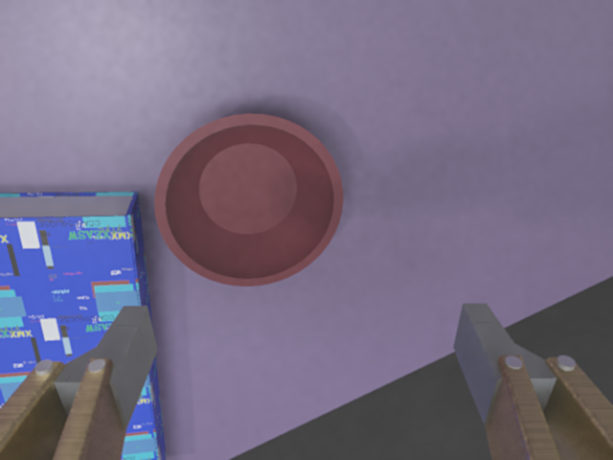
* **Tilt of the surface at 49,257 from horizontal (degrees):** 0
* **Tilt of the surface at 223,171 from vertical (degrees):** 90
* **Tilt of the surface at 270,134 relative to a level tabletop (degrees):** 54
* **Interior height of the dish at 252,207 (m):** 0.022
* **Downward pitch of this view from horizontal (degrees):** 61
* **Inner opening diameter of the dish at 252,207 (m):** 0.082
